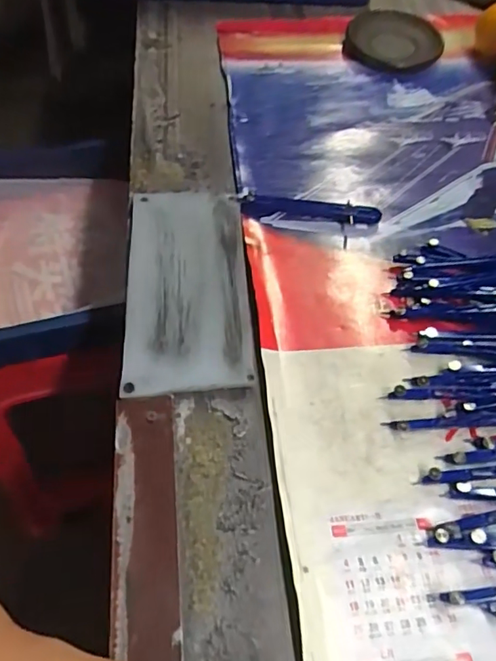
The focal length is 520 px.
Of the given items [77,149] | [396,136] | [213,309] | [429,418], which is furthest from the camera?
[77,149]

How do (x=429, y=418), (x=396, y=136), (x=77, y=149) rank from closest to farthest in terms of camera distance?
(x=429, y=418) → (x=396, y=136) → (x=77, y=149)

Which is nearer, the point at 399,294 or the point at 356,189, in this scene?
the point at 399,294

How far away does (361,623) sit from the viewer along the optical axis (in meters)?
0.28

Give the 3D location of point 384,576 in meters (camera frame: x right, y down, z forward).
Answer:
(0.078, 0.141, 0.296)

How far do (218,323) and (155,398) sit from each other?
0.07 metres

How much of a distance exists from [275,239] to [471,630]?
0.31 meters

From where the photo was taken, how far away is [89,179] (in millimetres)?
711

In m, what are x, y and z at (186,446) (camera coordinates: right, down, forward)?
(-0.041, 0.076, 0.338)

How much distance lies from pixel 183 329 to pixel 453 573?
0.763ft

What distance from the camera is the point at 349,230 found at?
45.9cm

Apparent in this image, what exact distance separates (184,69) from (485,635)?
0.58m

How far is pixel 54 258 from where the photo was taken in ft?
2.14

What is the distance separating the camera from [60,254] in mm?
656

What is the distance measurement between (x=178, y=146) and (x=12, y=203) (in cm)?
30.6

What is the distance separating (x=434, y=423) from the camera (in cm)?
34.4

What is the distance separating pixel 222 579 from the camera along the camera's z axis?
0.962 ft

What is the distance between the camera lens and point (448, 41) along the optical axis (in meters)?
0.65

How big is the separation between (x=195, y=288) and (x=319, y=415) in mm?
136

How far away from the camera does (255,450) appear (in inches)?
13.33

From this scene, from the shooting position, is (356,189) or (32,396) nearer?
(356,189)

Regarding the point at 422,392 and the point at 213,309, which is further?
the point at 213,309

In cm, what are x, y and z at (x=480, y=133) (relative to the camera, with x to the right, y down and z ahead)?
(24.3, -20.6, 54.3)
